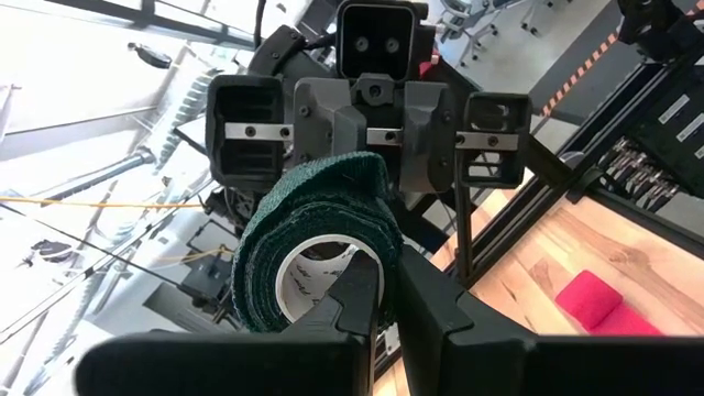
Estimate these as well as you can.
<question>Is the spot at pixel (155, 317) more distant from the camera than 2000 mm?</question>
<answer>yep</answer>
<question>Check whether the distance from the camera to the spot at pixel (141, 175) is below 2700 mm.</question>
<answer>nope</answer>
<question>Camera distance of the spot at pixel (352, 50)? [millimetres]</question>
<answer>219</answer>
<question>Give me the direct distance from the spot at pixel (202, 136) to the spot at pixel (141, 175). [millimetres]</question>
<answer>4101</answer>
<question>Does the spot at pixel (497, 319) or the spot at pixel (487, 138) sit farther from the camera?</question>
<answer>spot at pixel (487, 138)</answer>
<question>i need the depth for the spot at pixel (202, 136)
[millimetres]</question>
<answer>956</answer>
